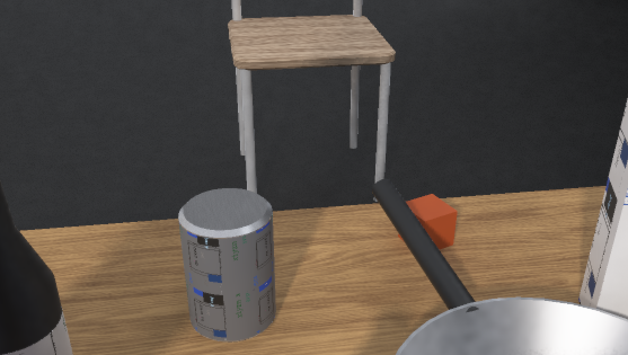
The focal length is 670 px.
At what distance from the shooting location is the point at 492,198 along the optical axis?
2.527 ft

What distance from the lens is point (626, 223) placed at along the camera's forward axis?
1.642 feet

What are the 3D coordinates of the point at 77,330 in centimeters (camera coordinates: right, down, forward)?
(-20.0, 13.0, 57.1)

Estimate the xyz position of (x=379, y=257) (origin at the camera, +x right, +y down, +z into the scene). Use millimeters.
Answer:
(65, 80, 666)

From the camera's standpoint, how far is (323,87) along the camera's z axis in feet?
9.513

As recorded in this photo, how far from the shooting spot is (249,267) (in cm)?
52.4

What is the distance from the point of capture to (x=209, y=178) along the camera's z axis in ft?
7.092

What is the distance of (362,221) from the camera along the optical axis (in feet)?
2.384

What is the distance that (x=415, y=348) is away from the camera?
494mm

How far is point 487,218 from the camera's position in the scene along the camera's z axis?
0.733 m

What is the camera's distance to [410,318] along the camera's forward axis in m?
0.584

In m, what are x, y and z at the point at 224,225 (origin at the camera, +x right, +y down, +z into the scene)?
(-0.067, 0.037, 0.512)
